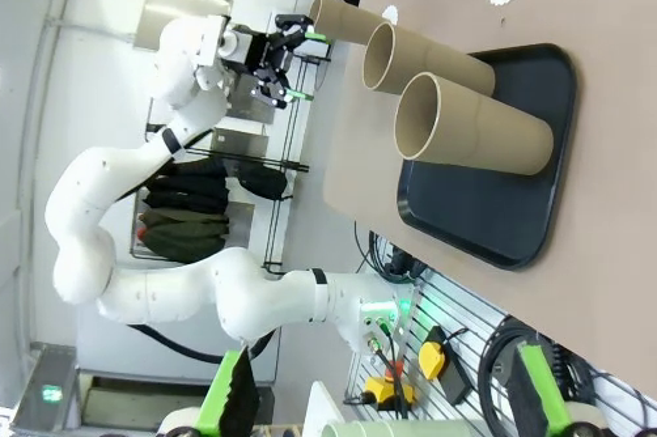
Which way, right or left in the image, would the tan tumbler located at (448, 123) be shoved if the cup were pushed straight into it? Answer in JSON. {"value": "right"}
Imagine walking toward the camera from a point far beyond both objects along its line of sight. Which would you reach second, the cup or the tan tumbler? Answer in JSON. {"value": "the tan tumbler"}
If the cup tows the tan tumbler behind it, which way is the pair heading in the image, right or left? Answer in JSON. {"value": "left"}
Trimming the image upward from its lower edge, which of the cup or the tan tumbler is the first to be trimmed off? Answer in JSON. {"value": "the tan tumbler"}
